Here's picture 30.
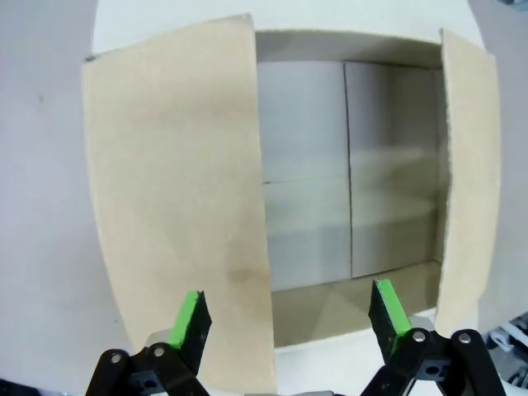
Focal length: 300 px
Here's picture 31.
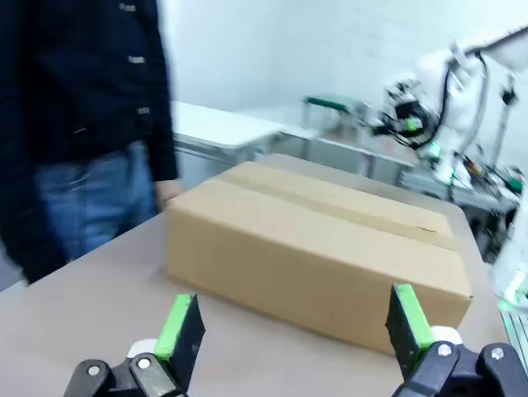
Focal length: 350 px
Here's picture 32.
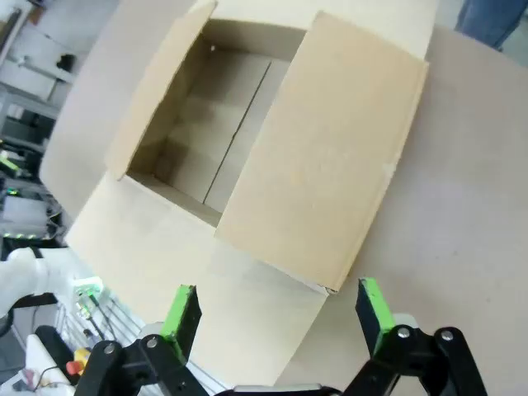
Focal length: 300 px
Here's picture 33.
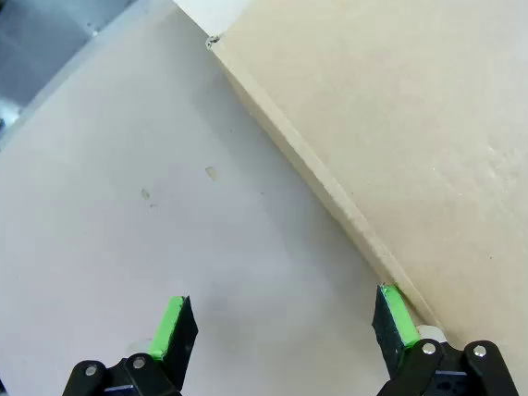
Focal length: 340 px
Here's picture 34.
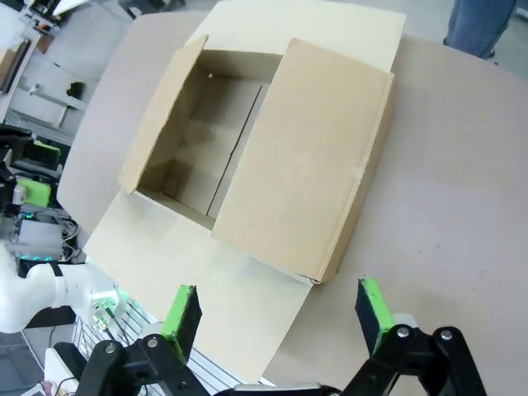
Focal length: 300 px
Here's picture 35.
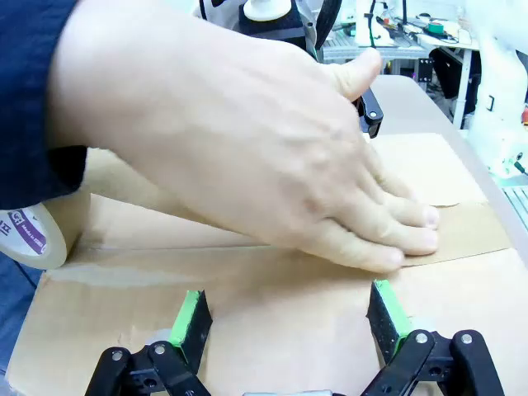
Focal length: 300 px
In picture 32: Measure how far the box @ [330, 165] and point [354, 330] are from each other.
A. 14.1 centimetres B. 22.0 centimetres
B
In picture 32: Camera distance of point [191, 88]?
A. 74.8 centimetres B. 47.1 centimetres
B
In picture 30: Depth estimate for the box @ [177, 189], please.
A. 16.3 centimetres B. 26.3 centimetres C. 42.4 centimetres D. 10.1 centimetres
A
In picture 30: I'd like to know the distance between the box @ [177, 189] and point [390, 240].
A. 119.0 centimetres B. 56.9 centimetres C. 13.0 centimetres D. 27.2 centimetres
D
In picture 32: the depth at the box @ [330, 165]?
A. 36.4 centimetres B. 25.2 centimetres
B
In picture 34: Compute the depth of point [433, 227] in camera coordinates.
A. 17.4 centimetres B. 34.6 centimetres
B
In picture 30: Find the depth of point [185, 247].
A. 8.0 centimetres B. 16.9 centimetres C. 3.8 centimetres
B
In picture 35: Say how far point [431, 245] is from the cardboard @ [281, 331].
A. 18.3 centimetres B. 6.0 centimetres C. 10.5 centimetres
C
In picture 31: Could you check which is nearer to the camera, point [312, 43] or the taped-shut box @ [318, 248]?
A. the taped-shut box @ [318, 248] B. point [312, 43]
A
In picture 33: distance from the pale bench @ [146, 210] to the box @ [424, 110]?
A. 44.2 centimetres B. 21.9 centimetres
B
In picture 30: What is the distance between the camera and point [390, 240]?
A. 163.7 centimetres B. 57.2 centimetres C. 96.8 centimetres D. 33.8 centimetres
D
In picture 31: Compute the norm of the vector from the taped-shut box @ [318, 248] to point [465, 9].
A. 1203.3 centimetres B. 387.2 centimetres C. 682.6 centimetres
B
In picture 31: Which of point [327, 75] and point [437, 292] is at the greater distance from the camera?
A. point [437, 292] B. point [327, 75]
B
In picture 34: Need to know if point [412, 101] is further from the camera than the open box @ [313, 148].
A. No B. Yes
B
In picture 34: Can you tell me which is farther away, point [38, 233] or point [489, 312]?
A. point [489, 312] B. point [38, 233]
B
